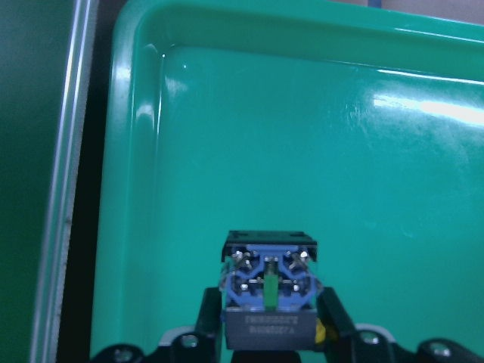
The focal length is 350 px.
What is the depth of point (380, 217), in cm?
23.5
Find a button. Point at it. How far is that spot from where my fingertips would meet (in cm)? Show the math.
Where the fingertips would meet: at (270, 310), depth ≈ 16.0 cm
Button: at (268, 294), depth ≈ 13.2 cm
Forward = object depth - fingertip depth = 13.2 - 16.0 = -2.8 cm
Right of the fingertips ≈ -0.2 cm
Down from the fingertips ≈ -1.6 cm
Distance = sqrt(forward^2 + right^2 + down^2) = sqrt((-2.8)^2 + (-0.2)^2 + (-1.6)^2) = 3.2 cm
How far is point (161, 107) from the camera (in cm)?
21.5
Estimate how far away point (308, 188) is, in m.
0.228
